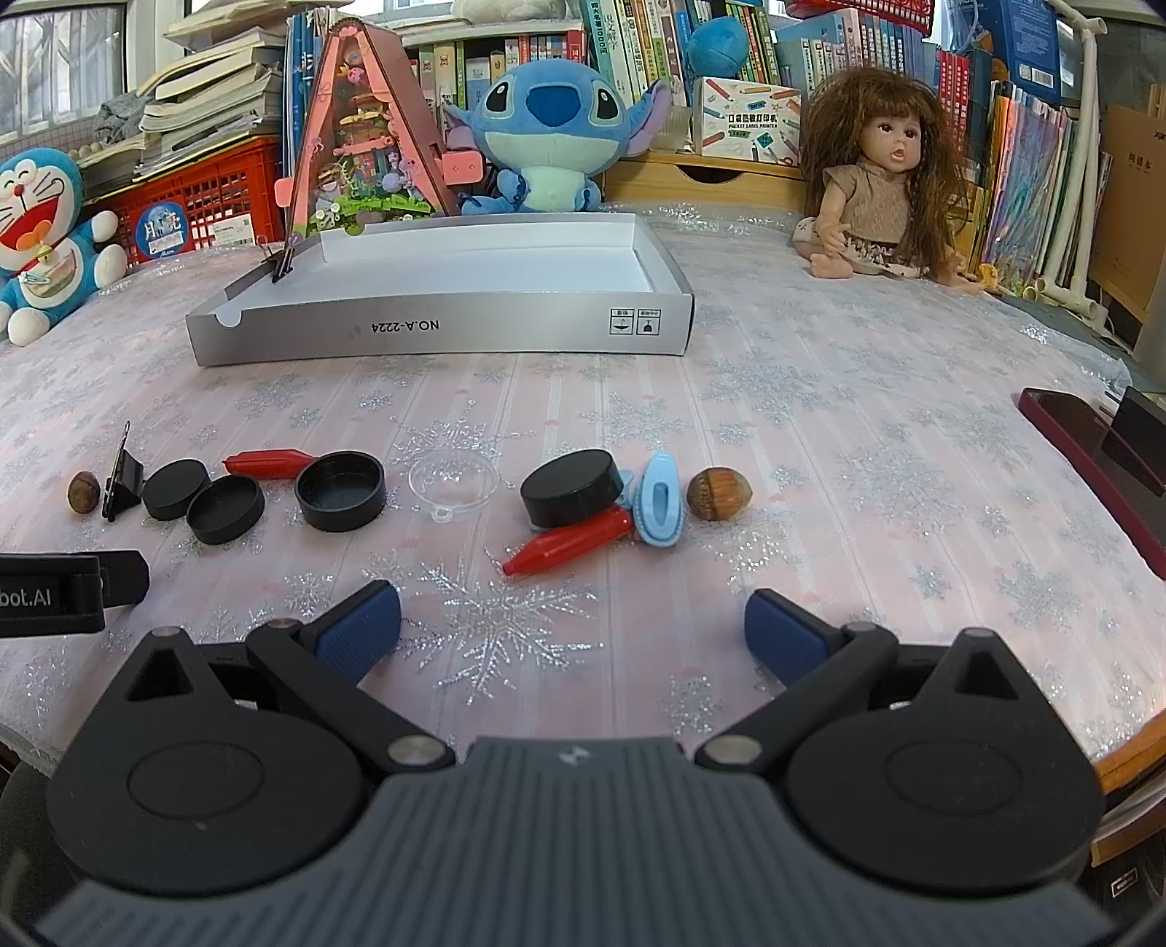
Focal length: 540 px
the binder clip at (123,488) distance to camera (m): 0.177
depth order the light blue clip at (657,511) vs the tray at (459,304) - farther: tray
the black round cap at (573,488) grasp width (m): 0.032
